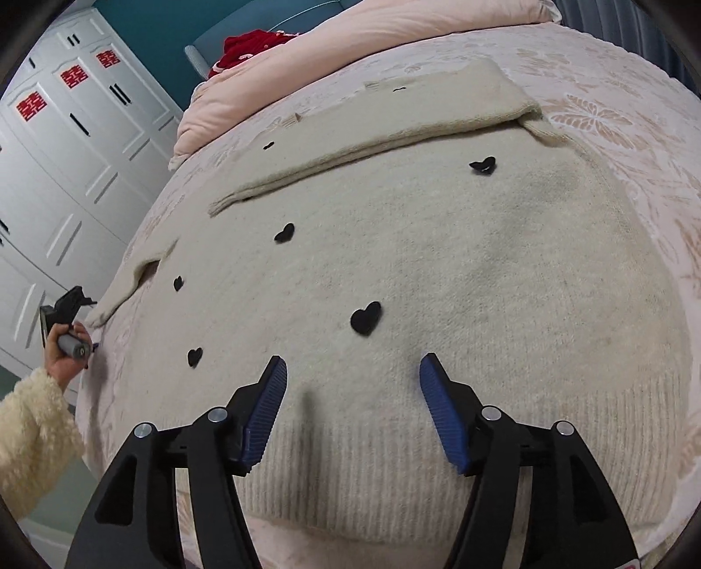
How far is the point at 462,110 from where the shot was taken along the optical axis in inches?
7.85

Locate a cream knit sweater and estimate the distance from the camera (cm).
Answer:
(438, 262), 14.4 cm

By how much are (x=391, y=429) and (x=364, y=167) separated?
20.9 centimetres

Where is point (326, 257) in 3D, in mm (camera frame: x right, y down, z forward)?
(-18, -26, 185)

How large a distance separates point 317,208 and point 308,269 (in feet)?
0.209

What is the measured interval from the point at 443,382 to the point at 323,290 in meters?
0.101

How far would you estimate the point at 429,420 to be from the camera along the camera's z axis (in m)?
0.108

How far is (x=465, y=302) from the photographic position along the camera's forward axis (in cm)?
12.7

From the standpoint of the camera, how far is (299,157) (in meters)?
0.273

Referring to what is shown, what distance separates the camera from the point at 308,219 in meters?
0.217

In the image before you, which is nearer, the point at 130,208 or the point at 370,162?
the point at 370,162

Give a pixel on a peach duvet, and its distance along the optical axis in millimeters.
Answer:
[262,74], 620 millimeters

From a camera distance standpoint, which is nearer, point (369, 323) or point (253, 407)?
point (253, 407)

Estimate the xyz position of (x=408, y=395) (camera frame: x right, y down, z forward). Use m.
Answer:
(0.026, 0.047, 0.117)

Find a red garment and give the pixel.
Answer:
(249, 44)

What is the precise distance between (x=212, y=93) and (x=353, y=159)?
926 millimetres

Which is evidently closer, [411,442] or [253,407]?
[253,407]

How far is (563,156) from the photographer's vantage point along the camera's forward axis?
0.135m

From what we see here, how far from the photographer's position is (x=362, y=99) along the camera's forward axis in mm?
328

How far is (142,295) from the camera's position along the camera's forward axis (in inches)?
13.49
